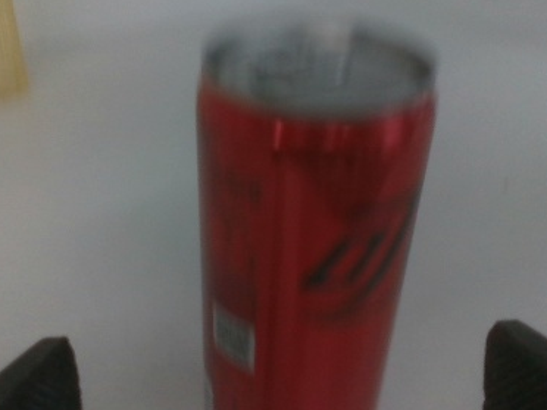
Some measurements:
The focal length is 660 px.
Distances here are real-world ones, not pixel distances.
(1) Can you estimate how far the point at (x=180, y=191) is from the point at (x=55, y=68)? No need to be exact. Answer in a sentence.
Solution: In the real scene, the point at (x=55, y=68) and the point at (x=180, y=191) are separated by 9 inches, point to point.
(2) Can you estimate how far the point at (x=163, y=8) is from the point at (x=159, y=182)? No need to be exact. Answer in a sentence.
Solution: In the real scene, the point at (x=159, y=182) and the point at (x=163, y=8) are separated by 10 inches, point to point.
(3) Can you estimate how far the point at (x=165, y=150) is from the point at (x=430, y=338)? No need to be exact. Answer in a sentence.
Solution: In the real scene, the point at (x=430, y=338) and the point at (x=165, y=150) are separated by 8 inches, point to point.
(4) distance from camera to the point at (x=165, y=150)? No need to be exact. Answer in a sentence.
Solution: The z-distance from the camera to the point at (x=165, y=150) is 17 inches.
